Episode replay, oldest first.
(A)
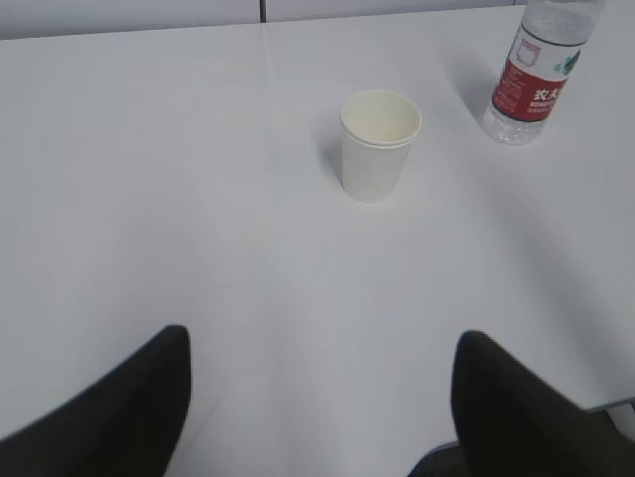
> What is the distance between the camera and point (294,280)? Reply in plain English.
Relative to the camera, point (294,280) sits at a depth of 0.390m.
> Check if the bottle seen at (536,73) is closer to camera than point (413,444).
no
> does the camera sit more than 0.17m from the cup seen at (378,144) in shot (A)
yes
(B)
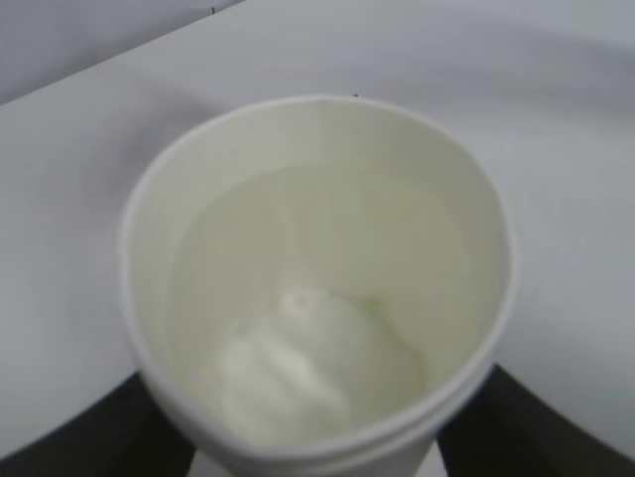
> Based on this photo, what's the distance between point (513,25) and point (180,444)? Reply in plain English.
The 3D distance between point (513,25) and point (180,444) comes to 0.438m.
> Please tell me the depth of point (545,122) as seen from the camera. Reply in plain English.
Point (545,122) appears at a camera distance of 0.306m.
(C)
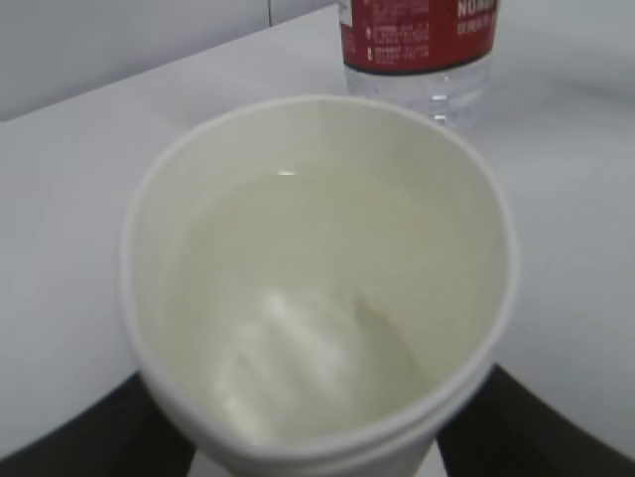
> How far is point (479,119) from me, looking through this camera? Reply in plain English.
The range from the camera to point (479,119) is 0.334m.
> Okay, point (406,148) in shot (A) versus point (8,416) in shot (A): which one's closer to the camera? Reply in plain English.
Between point (406,148) in shot (A) and point (8,416) in shot (A), the one more in the foreground is point (8,416) in shot (A).
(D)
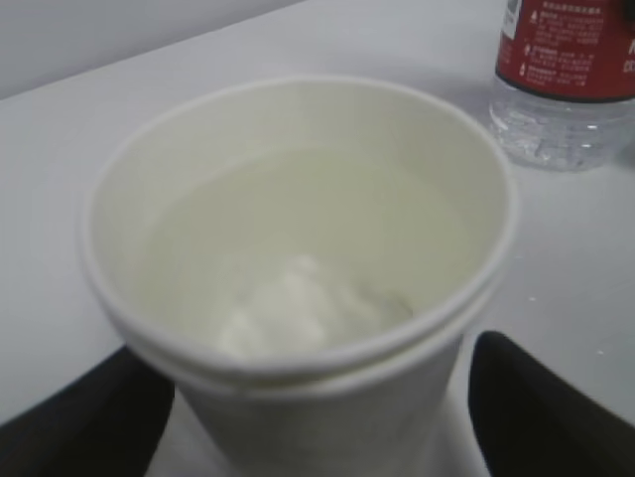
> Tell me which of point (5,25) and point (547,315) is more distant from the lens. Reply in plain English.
As for point (5,25) and point (547,315), the farther away is point (5,25).
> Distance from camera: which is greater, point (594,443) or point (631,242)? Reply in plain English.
Of point (594,443) and point (631,242), the camera is farther from point (631,242).
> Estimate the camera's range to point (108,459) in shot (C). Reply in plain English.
Looking through the camera, point (108,459) in shot (C) is about 0.069m away.
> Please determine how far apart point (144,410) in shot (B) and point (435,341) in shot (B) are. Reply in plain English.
Between point (144,410) in shot (B) and point (435,341) in shot (B), the distance is 0.069m.
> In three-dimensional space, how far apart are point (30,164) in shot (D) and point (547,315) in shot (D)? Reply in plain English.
The vector from point (30,164) in shot (D) to point (547,315) in shot (D) has a length of 0.215m.
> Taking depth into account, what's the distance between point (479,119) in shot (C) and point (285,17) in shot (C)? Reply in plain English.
The distance from point (479,119) in shot (C) to point (285,17) in shot (C) is 0.282m.
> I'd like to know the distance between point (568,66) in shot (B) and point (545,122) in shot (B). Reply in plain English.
The straight-line distance between point (568,66) in shot (B) and point (545,122) in shot (B) is 0.092m.
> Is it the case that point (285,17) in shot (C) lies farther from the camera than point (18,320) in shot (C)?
yes
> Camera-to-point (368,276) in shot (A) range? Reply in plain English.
Along the camera's viewing axis, point (368,276) in shot (A) is 0.395m out.
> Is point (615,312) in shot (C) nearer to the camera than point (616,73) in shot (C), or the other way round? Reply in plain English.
Comparing point (616,73) in shot (C) with point (615,312) in shot (C), the nearer to the camera is point (615,312) in shot (C).
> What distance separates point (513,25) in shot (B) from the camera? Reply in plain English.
The camera's distance to point (513,25) in shot (B) comes out to 0.426m.
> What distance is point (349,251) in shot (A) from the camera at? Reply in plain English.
From the lens, point (349,251) in shot (A) is about 0.411m away.
